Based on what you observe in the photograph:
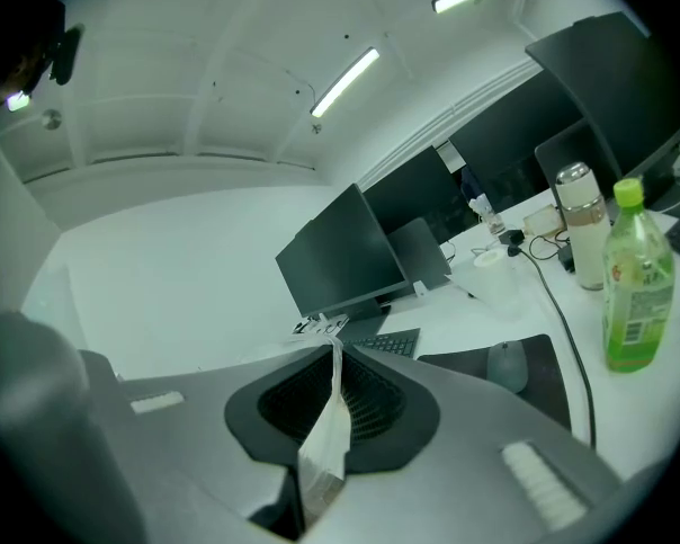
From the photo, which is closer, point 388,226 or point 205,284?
point 388,226

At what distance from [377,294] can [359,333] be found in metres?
0.180

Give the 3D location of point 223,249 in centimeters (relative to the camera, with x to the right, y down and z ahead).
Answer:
(-125.5, -23.4, 161.9)

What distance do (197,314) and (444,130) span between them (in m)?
3.876

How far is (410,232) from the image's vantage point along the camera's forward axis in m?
0.520

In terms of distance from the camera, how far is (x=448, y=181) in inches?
21.18

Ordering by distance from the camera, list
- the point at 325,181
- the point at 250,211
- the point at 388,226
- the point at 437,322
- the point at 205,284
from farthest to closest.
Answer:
the point at 325,181
the point at 250,211
the point at 205,284
the point at 388,226
the point at 437,322

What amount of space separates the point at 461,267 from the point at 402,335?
0.343 m

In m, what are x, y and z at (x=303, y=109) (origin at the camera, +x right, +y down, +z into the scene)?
(-0.580, -2.512, 1.987)

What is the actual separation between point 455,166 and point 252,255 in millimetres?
3233

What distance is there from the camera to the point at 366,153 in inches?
106.30

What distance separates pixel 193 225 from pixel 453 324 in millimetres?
2250

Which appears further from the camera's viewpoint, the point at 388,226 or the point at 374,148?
the point at 374,148

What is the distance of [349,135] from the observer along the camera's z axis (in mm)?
2694

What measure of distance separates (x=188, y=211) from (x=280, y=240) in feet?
3.835

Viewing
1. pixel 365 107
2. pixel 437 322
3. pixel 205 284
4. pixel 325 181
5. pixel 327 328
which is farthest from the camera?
pixel 325 181

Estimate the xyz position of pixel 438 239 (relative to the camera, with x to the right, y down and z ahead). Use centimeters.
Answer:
(40.2, -13.1, 62.8)

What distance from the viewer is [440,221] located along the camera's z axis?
23.66 inches

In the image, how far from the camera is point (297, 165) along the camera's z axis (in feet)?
10.054

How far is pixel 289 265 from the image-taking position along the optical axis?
2.358ft

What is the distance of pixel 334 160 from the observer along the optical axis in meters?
3.091

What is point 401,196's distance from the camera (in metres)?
0.616
